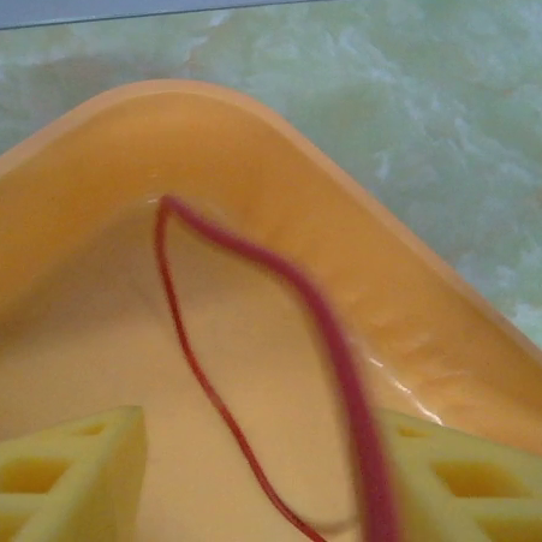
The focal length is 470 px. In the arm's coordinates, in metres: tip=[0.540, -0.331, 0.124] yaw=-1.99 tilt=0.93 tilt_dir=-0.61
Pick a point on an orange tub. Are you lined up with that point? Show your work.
Orange tub: pixel (16, 319)
Spot straight below the gripper: (187, 423)
Error right in the picture ≈ -0.068 m
Error up in the picture ≈ 0.034 m
Picture right, in the arm's axes = (cos(yaw), sin(yaw)) = (cos(-1.99), sin(-1.99)) = (-0.407, -0.913)
Picture up, in the arm's axes = (-sin(yaw), cos(yaw)) = (0.913, -0.407)
Move = error right × picture right + error up × picture up = -0.068 × (-0.407, -0.913) + 0.034 × (0.913, -0.407) = (0.059, 0.048) m
Goal = tip + move = (0.540, -0.331) + (0.059, 0.048) = (0.599, -0.283) m
Length of the move = √(0.059² + 0.048²) = 0.076 m
Lined up (within 0.02 m)? 0.076 ≥ 0.02, so no
